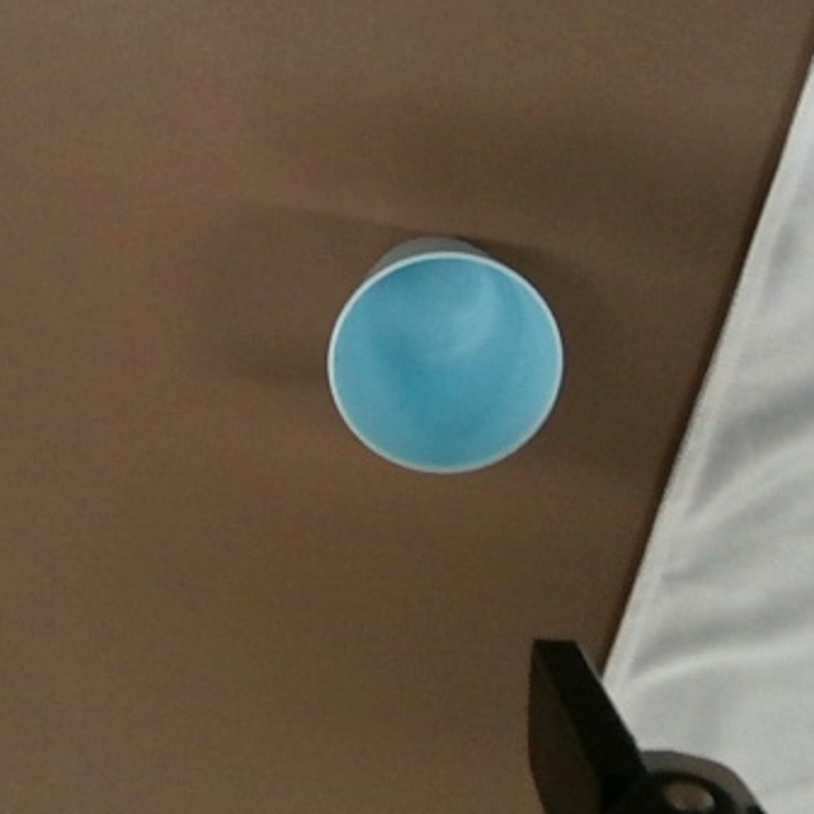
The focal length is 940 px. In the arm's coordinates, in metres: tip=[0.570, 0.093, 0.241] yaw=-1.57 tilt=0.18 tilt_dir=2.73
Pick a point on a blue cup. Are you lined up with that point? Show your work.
Blue cup: pixel (446, 357)
Where the gripper would land: (329, 340)
Gap right in the picture ≈ 0.049 m
Gap up in the picture ≈ -0.006 m
Picture right, in the arm's axes = (cos(yaw), sin(yaw)) = (cos(-1.57), sin(-1.57)) = (0.001, -1.000)
Picture up, in the arm's axes = (-sin(yaw), cos(yaw)) = (1.000, 0.001)
Move = gap right · picture right + gap up · picture up = 0.049 · (0.001, -1.000) + (-0.006) · (1.000, 0.001) = (-0.006, -0.049) m
Target = tip + move = (0.570, 0.093) + (-0.006, -0.049) = (0.564, 0.044) m
Distance to move = √((-0.006)² + (-0.049)²) = 0.049 m
Lined up (within 0.02 m)? 0.049 ≥ 0.02, so no
